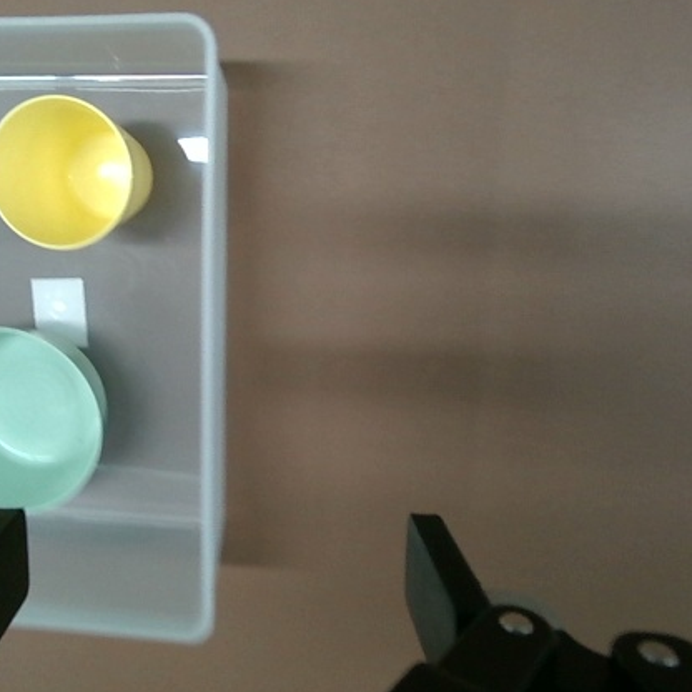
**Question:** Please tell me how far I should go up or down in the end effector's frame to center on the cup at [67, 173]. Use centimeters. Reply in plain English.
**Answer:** The up/down move of the end effector in its own frame that lines it up with the cup at [67, 173] is 12.3 cm up.

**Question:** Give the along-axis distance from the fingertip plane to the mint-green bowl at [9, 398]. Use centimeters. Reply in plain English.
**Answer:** The remaining forward travel before the fingers are even with the mint-green bowl at [9, 398] is 27.4 cm.

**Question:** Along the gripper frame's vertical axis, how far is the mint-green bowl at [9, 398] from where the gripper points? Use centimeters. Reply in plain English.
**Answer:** For the arm to point straight at the mint-green bowl at [9, 398], its up/down shift in the tool frame is 2.6 cm down.

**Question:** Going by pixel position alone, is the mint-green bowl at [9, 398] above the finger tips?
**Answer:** Yes.

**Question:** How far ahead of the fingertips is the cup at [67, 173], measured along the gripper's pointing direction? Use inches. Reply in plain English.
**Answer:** In the gripper's forward direction, the gap from the tips to the cup at [67, 173] measures 9.8 in.

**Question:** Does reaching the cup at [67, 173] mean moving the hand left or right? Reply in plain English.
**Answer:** The side of the gripper that the cup at [67, 173] is on is the left.

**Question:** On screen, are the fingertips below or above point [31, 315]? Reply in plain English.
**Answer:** In the picture, the fingertips are below point [31, 315].

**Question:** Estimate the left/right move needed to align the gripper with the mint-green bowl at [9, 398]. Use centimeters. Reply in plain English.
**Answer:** The left/right displacement of the mint-green bowl at [9, 398] relative to the tool tip is 16.2 cm left.

